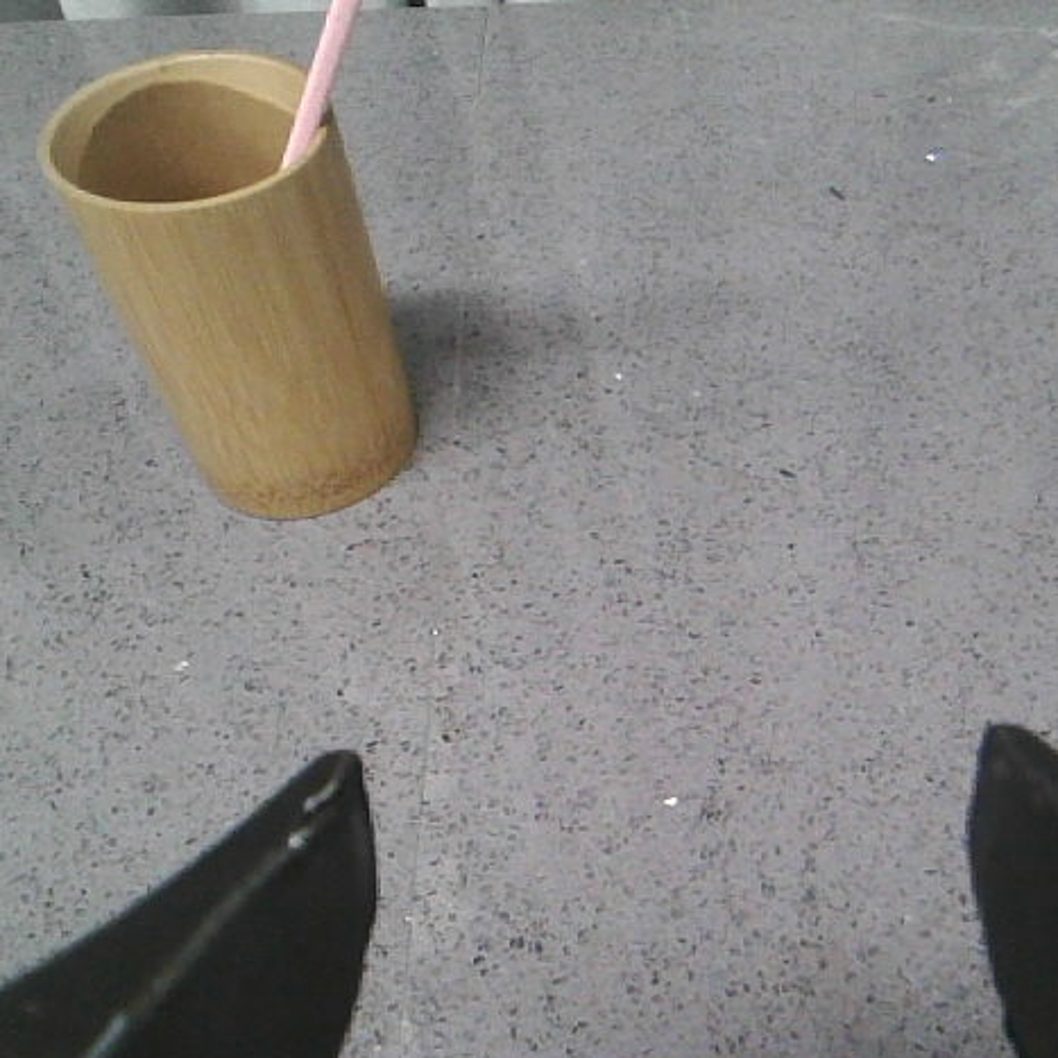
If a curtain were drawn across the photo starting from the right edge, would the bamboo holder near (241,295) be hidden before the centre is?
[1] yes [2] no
2
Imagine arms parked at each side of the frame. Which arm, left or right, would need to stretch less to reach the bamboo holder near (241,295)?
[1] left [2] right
1
